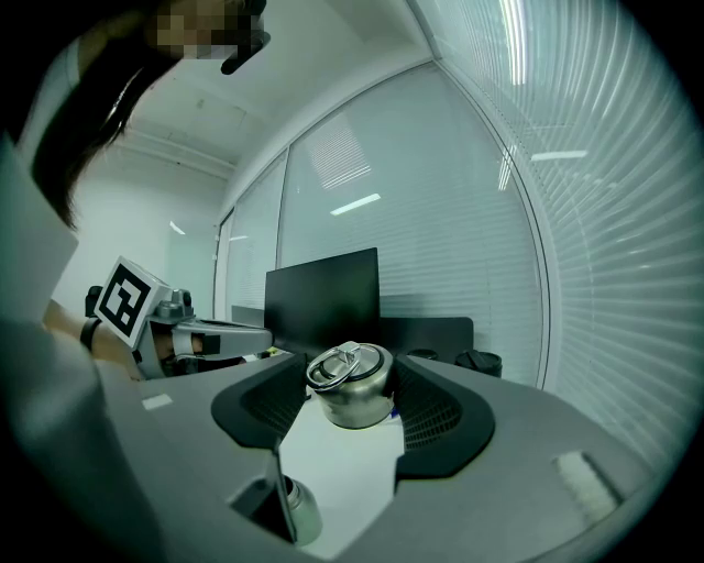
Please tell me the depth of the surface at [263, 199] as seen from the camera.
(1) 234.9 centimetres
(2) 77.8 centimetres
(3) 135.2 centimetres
3
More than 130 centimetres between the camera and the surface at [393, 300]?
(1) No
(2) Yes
1
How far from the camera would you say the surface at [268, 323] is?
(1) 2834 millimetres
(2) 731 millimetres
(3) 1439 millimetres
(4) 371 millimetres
2
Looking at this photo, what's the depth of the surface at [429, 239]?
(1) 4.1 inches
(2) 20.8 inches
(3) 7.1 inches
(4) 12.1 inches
2
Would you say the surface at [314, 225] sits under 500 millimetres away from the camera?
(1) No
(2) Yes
1
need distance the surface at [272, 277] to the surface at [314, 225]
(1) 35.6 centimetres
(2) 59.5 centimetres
1
